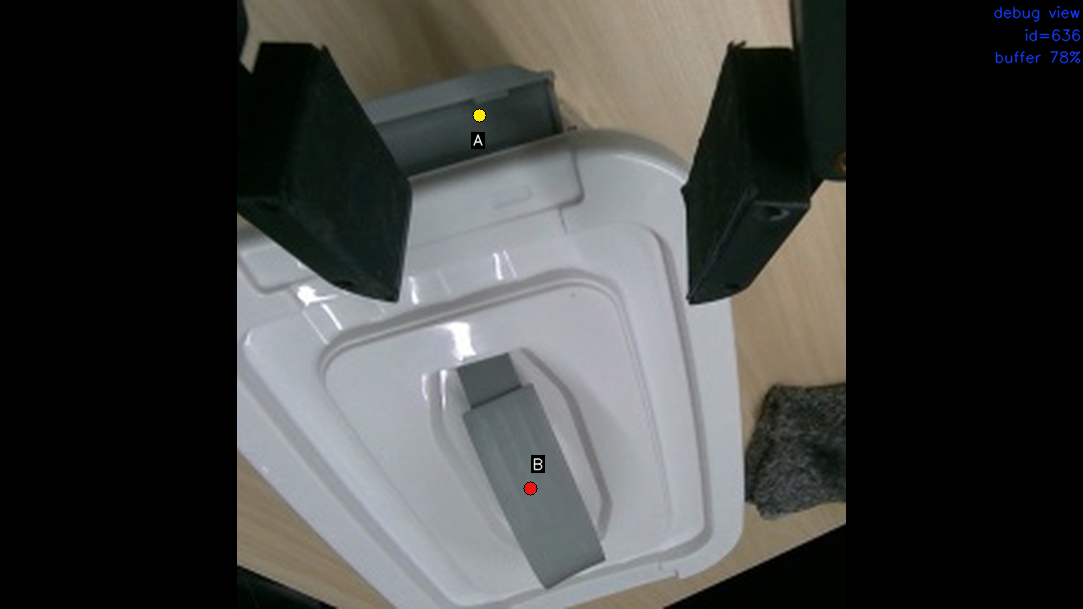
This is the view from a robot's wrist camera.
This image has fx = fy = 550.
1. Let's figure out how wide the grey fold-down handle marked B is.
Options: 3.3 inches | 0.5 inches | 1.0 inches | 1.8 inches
1.0 inches
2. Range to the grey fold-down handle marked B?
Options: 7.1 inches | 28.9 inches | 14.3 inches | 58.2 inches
7.1 inches
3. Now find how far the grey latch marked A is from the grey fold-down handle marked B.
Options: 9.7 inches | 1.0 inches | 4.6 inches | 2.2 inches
4.6 inches
